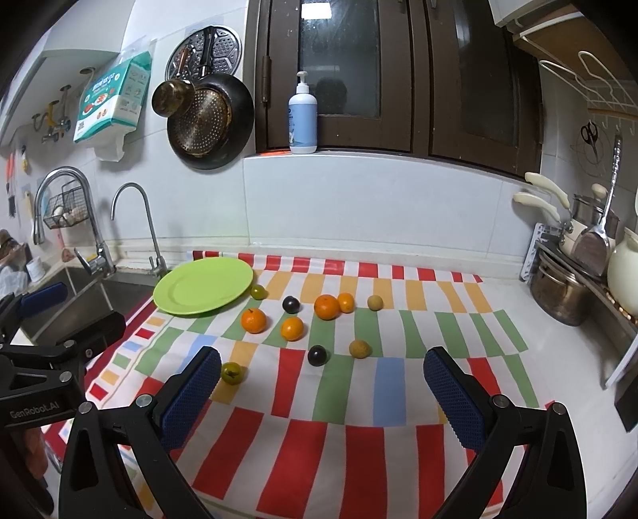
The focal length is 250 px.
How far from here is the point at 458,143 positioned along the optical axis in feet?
1.511

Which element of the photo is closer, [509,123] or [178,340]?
[178,340]

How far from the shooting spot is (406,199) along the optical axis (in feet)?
1.591

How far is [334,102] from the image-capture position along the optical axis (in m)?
0.467

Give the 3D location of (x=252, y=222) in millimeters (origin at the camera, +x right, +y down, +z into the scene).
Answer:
(-163, -121, 549)

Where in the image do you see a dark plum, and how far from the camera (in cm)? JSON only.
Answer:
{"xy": [318, 355], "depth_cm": 30.8}

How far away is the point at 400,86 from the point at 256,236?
0.496m

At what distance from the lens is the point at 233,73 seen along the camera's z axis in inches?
14.72

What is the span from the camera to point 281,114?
0.479 metres

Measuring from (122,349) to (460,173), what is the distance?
736mm

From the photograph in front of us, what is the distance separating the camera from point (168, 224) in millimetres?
570

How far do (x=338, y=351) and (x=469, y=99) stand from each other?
626 mm

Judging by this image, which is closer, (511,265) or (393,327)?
(393,327)

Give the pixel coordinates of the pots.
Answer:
[558,292]

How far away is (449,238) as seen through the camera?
20.28 inches

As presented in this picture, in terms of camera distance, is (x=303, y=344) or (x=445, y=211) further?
(x=445, y=211)

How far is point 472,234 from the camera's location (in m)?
0.501

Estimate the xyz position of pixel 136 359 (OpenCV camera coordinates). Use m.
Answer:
(-0.292, 0.133, 0.289)

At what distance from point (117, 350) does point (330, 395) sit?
361 millimetres
